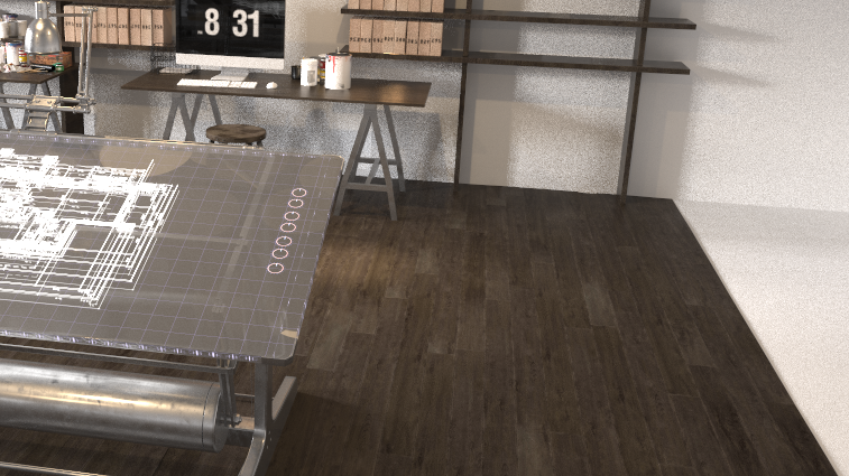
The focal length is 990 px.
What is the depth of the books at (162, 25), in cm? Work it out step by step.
Opposite edges: (162, 8), (163, 46)
Real size ~ 23.4 cm
Size in pixels = sqrt((163 - 162)**2 + (46 - 8)**2) = 38 px
Depth = focal length * real size / size in pixels = 990 * 23.4 / 38 = 609.6 cm
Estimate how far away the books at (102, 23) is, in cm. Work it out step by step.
Opposite edges: (106, 7), (105, 43)
Real size ~ 22.3 cm
Size in pixels = sqrt((106 - 105)**2 + (43 - 7)**2) = 36 px
Depth = focal length * real size / size in pixels = 990 * 22.3 / 36 = 613.2 cm
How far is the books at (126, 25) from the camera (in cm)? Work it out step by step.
Opposite edges: (128, 8), (128, 44)
Real size ~ 22.5 cm
Size in pixels = 44 - 8 = 36 px
Depth = focal length * real size / size in pixels = 990 * 22.5 / 36 = 618.8 cm
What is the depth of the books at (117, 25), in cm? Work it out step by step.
Opposite edges: (115, 7), (116, 43)
Real size ~ 22.5 cm
Size in pixels = sqrt((116 - 115)**2 + (43 - 7)**2) = 36 px
Depth = focal length * real size / size in pixels = 990 * 22.5 / 36 = 618.8 cm
